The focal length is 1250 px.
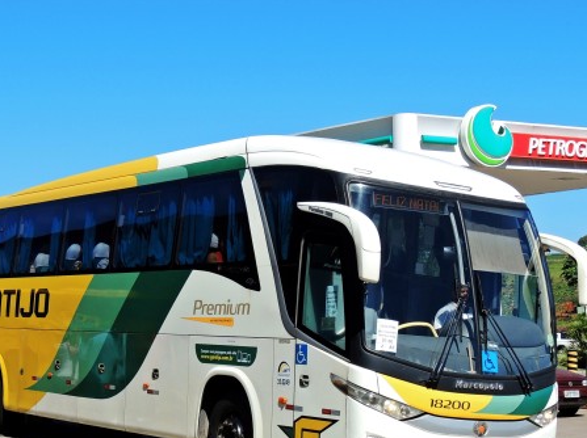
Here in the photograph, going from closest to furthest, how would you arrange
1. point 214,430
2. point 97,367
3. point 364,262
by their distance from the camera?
point 364,262
point 214,430
point 97,367

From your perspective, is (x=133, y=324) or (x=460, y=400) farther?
(x=133, y=324)

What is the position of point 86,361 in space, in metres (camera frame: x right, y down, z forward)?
(-2.71, 1.86, 16.29)

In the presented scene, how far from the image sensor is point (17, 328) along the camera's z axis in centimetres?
1820

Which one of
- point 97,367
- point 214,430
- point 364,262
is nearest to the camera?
point 364,262

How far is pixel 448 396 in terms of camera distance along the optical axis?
451 inches

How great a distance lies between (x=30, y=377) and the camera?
17.7 metres

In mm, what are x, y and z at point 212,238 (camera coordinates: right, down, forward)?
(-894, 209, 13738)

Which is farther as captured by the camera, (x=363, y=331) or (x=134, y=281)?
(x=134, y=281)

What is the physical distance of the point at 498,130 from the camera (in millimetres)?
35000

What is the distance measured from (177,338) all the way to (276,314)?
2.16 m

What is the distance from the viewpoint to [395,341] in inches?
452

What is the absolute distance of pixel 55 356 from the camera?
17.1 metres

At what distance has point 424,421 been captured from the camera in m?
11.4

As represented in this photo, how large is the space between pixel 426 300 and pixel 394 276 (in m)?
0.37

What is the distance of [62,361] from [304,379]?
582cm

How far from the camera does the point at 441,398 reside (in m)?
11.4

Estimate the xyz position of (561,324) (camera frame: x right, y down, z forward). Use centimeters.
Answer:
(1549, 612, 7274)

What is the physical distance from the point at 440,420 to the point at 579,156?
91.4 feet

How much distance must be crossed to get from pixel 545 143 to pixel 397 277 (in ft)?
87.5

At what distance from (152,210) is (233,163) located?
195cm

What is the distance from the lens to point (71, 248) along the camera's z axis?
1695cm

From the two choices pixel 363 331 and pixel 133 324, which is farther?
pixel 133 324
